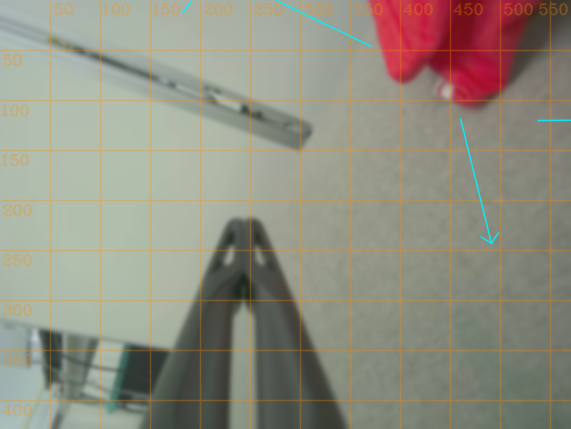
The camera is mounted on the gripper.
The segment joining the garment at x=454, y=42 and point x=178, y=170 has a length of 659 millimetres.
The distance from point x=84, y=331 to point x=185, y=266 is 529 millimetres.
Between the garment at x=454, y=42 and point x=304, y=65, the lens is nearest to the garment at x=454, y=42.
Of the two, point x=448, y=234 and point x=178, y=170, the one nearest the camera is point x=448, y=234.
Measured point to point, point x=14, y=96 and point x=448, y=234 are 816 millimetres apart.
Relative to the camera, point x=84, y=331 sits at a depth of 1007 millimetres.
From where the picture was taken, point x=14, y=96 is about 543 millimetres away.
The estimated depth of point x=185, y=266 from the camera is 905 millimetres.
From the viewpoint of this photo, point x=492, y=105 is 158 millimetres away.
